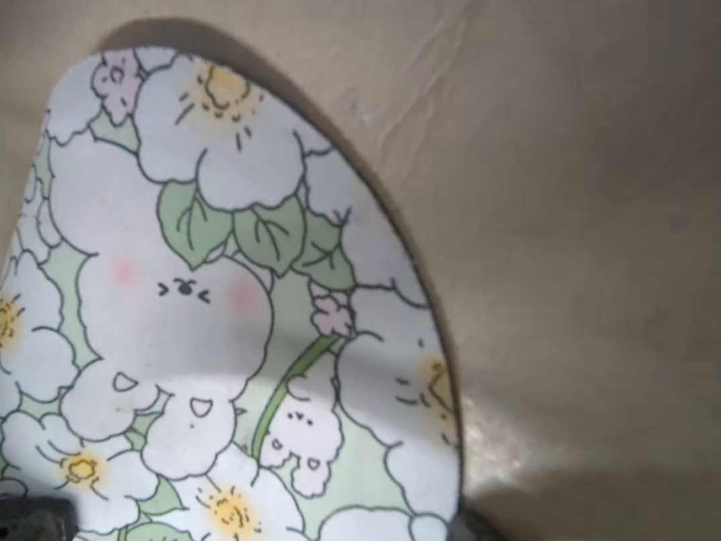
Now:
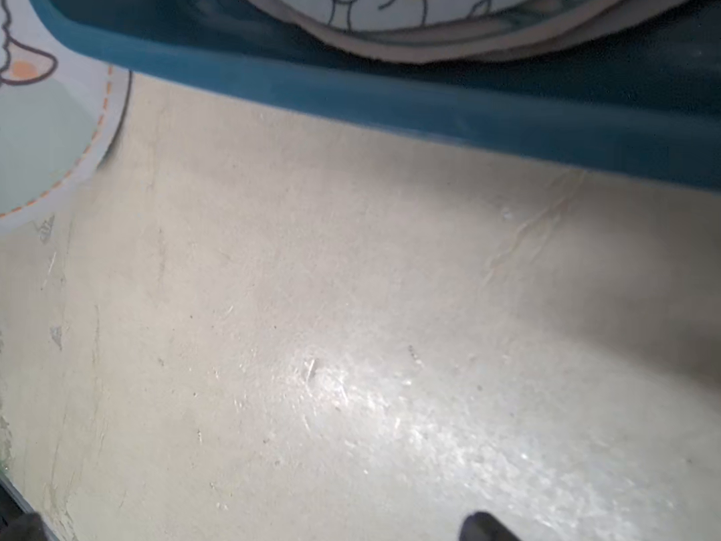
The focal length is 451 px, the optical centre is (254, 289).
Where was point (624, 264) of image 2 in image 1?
[531, 176]
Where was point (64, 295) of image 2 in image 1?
out of view
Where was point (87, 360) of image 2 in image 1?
out of view
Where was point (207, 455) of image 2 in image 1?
hidden
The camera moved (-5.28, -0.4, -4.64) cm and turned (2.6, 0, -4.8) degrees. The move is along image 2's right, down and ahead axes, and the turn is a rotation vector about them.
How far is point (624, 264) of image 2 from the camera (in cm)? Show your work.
Match in image 1: (531, 176)
Lens distortion: small
Corrected for the turn = (531, 176) rotated by (-2.6, 0, 4.8) degrees = (536, 221)
Parallax in x = 536 - 624 = -88 px
Pixels from centre = 536 - 254 = 282 px
Depth = (focal length × move right - pixels from centre × move ahead) / parallax = (451 × (-5.28) - 282 × (-4.64)) / (-88) = (-2381.28 - (-1308.48)) / (-88) = -1072.8 / (-88) = 12.2 cm
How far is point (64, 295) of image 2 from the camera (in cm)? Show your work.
Match in image 1: out of view, so can't triangulate
Depth by eye ≈ 31.4 cm
